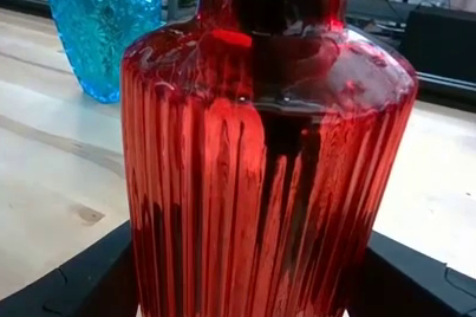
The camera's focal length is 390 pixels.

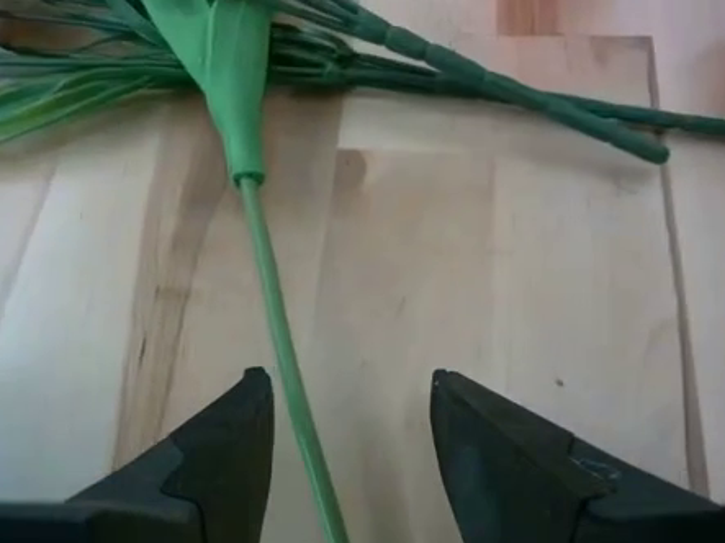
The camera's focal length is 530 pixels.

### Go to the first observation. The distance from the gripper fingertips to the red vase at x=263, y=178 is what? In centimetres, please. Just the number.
5.3

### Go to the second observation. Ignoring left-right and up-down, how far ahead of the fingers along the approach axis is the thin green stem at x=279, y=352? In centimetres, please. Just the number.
1.9

